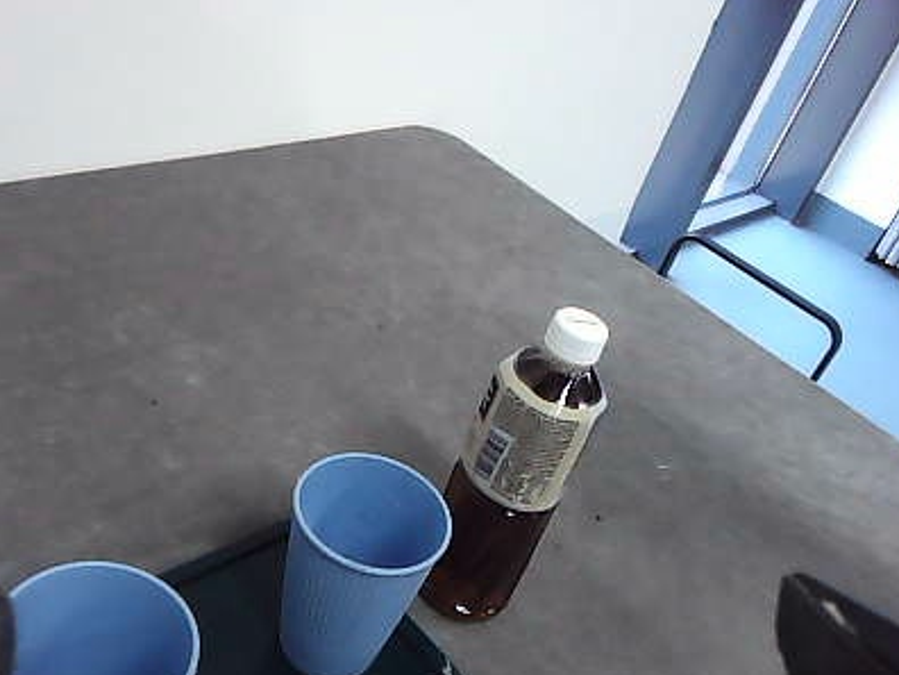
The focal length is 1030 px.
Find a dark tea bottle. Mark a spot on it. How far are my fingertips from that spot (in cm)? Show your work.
Where the fingertips would meet: pixel (406, 610), depth ~ 12.3 cm
Dark tea bottle: pixel (541, 407), depth ~ 54.3 cm
Forward = object depth - fingertip depth = 54.3 - 12.3 = 42.0 cm
Right of the fingertips ~ 7.4 cm
Down from the fingertips ~ -0.6 cm
Distance = sqrt(forward**2 + right**2 + down**2) = sqrt(42.0**2 + 7.4**2 + (-0.6)**2) = 42.7 cm
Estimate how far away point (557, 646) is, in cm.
64.9
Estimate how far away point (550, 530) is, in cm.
73.6
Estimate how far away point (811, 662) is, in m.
0.111
